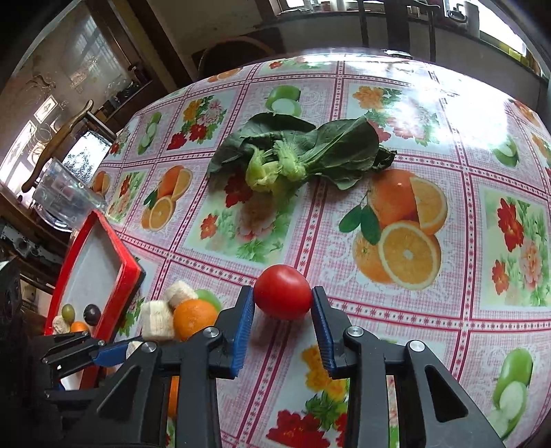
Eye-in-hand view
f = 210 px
- I want the one farther from the camera, point (x=297, y=205) or point (x=175, y=96).
- Point (x=175, y=96).
- Which would the camera see as farther away: point (x=336, y=241) or point (x=135, y=270)?
- Point (x=135, y=270).
- Estimate the camera's range to point (x=297, y=108).
- 20.1 centimetres.
- Using depth, how far is point (x=297, y=205) from point (x=246, y=192)?
- 5.1 centimetres.
- Point (x=246, y=192) is how far from the camera?
- 18.7 centimetres.
- I need to know if point (x=395, y=240) is closer than 9 centimetres to the camera. True or false?
- False.
